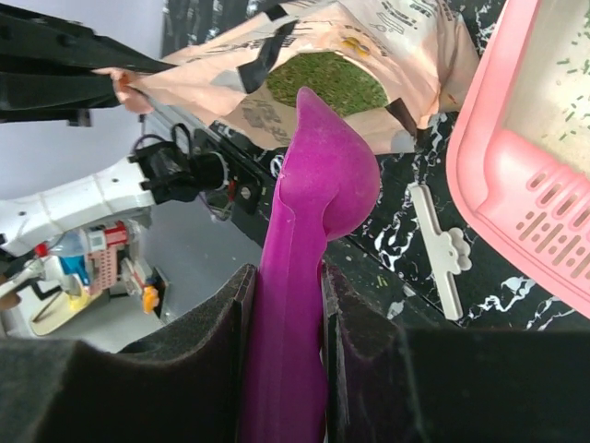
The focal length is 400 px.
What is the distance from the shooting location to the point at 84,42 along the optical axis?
0.275 metres

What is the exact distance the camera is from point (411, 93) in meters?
0.246

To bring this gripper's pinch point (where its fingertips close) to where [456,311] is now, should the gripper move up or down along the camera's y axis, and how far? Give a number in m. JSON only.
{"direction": "down", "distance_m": 0.077}

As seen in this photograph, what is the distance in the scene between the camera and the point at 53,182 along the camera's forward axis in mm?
823

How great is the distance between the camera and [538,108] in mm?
326

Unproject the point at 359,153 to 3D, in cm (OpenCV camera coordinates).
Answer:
(2.8, -3.0, 17.6)

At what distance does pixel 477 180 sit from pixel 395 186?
0.554 feet

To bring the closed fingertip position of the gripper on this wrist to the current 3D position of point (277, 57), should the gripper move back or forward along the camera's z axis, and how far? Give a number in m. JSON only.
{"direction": "forward", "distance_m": 0.099}

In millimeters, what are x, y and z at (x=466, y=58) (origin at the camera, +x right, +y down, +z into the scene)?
(153, -144, 348)

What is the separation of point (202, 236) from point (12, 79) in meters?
0.564

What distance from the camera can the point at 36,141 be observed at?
29.98 inches

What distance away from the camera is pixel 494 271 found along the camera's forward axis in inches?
15.26

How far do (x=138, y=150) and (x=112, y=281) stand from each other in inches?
26.15

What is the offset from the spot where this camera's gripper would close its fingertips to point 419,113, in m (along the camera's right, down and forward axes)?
(0.080, -0.086, 0.096)

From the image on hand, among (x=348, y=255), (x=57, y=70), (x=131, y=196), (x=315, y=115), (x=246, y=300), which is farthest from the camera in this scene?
(x=131, y=196)

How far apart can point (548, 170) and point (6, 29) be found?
1.164 feet

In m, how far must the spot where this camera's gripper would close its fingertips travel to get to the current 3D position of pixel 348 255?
0.388

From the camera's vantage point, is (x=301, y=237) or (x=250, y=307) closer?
(x=250, y=307)

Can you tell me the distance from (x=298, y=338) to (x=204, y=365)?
50 millimetres

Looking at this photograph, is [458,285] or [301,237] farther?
[458,285]

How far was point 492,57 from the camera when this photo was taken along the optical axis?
0.247m

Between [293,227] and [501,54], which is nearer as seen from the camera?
[293,227]

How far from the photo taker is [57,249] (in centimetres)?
97.6

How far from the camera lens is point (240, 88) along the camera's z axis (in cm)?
24.9

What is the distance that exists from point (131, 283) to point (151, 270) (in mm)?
139

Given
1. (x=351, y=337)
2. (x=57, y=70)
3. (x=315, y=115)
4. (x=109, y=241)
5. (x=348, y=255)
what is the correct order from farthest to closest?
1. (x=109, y=241)
2. (x=348, y=255)
3. (x=57, y=70)
4. (x=315, y=115)
5. (x=351, y=337)

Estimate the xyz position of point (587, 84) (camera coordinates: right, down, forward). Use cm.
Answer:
(22.9, -10.7, 30.1)
